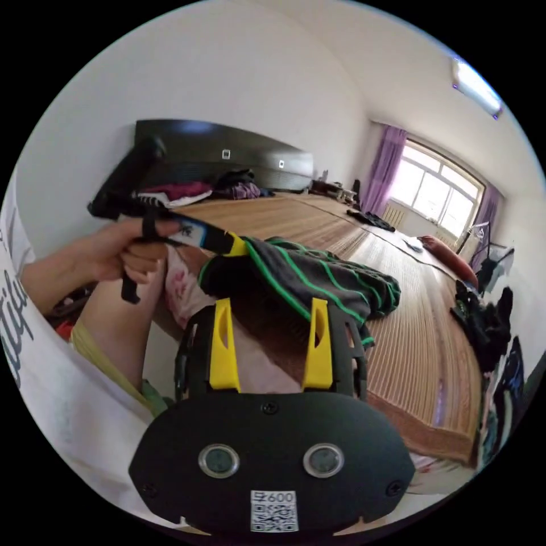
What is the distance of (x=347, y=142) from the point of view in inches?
96.78

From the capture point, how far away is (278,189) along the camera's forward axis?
1.814 metres

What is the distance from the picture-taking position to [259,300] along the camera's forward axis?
34.5cm

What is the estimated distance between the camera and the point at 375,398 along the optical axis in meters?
0.196

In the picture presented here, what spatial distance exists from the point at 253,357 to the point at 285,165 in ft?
6.964

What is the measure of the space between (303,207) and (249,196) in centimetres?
41.8

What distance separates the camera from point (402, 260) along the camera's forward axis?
74.5 cm

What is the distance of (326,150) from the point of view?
2.190m

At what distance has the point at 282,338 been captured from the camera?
0.284m

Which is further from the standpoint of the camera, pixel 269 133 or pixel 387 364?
pixel 269 133

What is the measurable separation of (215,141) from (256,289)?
1418mm

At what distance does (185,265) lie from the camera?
15.96 inches

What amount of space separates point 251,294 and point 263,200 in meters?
0.931

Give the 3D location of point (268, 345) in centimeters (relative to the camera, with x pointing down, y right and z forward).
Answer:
(12.0, -0.1, 27.1)

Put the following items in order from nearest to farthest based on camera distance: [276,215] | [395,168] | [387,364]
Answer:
[387,364], [276,215], [395,168]

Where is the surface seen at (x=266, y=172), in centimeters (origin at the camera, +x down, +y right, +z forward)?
(-116.3, -3.5, 156.1)

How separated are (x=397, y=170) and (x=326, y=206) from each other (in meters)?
3.698

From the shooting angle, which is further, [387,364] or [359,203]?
[359,203]

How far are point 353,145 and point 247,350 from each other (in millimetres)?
4450

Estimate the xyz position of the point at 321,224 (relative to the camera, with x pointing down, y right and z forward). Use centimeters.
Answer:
(-30.8, 30.2, 87.3)

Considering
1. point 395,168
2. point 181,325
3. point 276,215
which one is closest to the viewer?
point 181,325

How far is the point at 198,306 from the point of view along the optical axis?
35.0 centimetres

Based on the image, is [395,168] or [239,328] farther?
[395,168]
